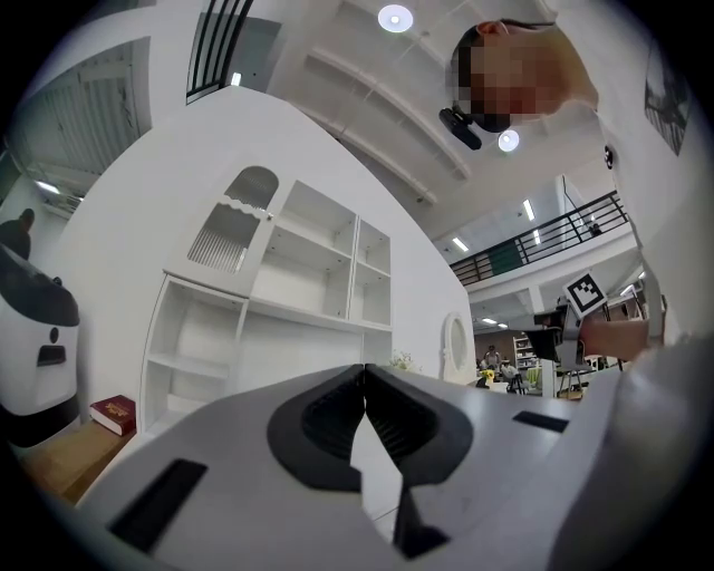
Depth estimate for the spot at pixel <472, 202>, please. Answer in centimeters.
430.2 centimeters

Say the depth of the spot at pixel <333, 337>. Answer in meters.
0.957 meters

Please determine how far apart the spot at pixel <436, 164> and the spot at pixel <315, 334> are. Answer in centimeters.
577.4 centimeters

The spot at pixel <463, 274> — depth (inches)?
167.7 inches

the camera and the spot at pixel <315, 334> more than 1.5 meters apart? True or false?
false

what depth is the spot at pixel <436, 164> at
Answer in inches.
167.1 inches

